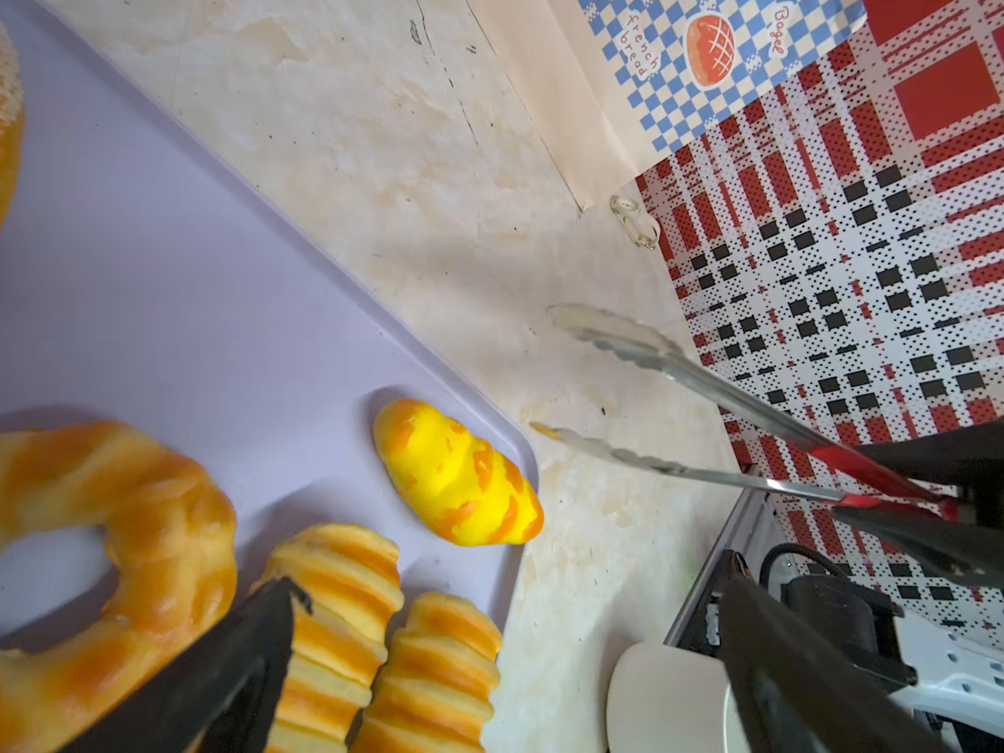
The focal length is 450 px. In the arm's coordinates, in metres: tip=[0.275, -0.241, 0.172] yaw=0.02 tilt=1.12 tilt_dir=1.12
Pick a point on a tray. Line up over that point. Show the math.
Tray: pixel (151, 307)
Going straight down, the gripper lands at: (254, 601)
Offset right in the image ~ -0.070 m
Offset up in the image ~ 0.111 m
Image right, in the arm's axes = (cos(yaw), sin(yaw)) = (cos(0.02), sin(0.02)) = (1.000, 0.020)
Image up, in the arm's axes = (-sin(yaw), cos(yaw)) = (-0.020, 1.000)
Move = offset right * image right + offset up * image up = -0.070 * (1.000, 0.020) + 0.111 * (-0.020, 1.000) = (-0.072, 0.110) m
Goal = tip + move = (0.275, -0.241) + (-0.072, 0.110) = (0.203, -0.131) m
Length of the move = sqrt((-0.072)**2 + 0.110**2) = 0.131 m
Already lined up (within 0.02 m)? 0.131 >= 0.02, so no
